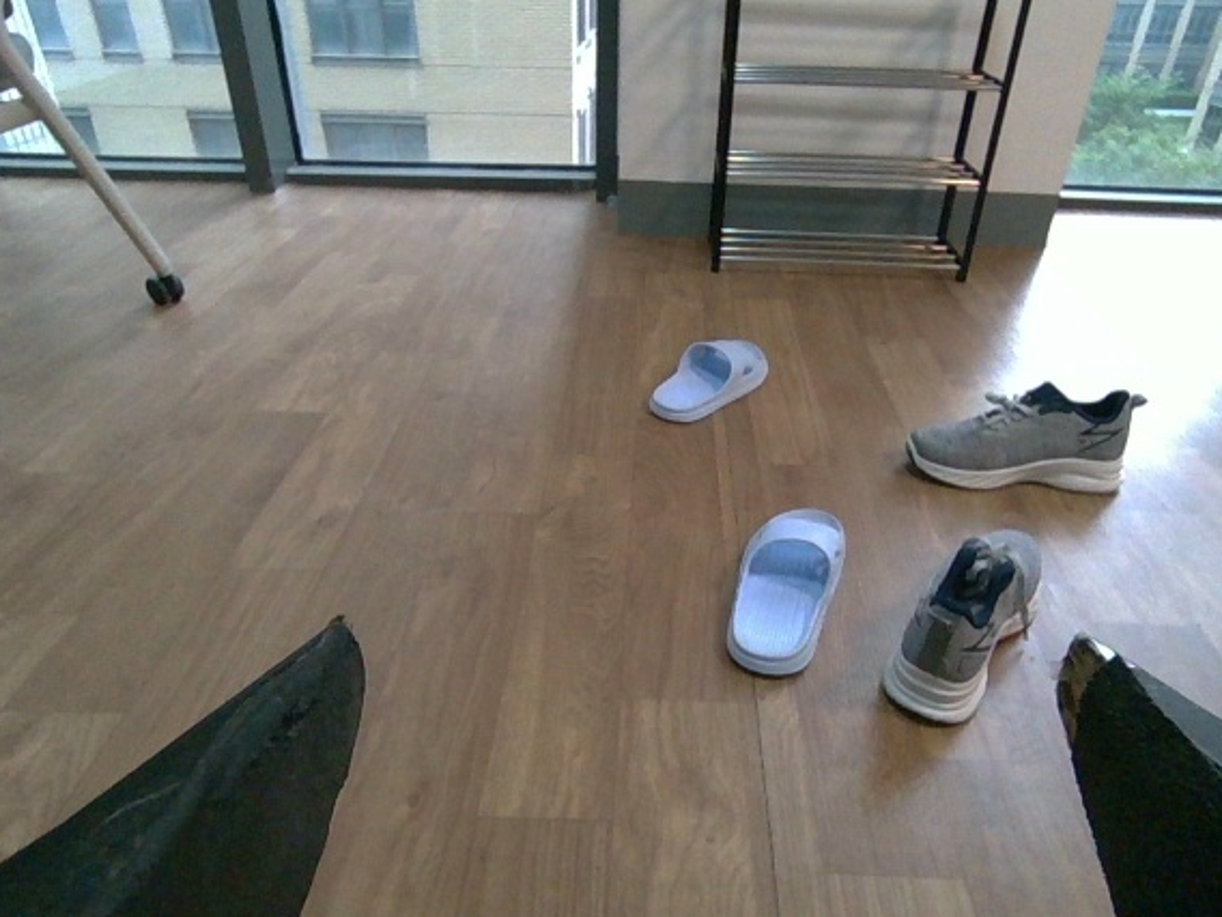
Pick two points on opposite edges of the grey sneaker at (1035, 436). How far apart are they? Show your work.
Real size ≈ 23.9 cm
Endpoints: (913, 434), (1126, 439)
Size in the image = √((1126 - 913)² + (439 - 434)²) = 213 px
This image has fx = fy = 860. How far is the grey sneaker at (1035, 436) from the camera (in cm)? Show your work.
Distance = focal length · real size / size in the image = 860 · 23.9 / 213 = 96.5 cm
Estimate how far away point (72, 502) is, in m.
1.004
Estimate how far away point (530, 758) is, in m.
0.700
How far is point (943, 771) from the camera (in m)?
0.698
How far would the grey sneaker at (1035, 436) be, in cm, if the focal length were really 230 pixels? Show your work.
Distance = focal length · real size / size in the image = 230 · 23.9 / 213 = 25.8 cm
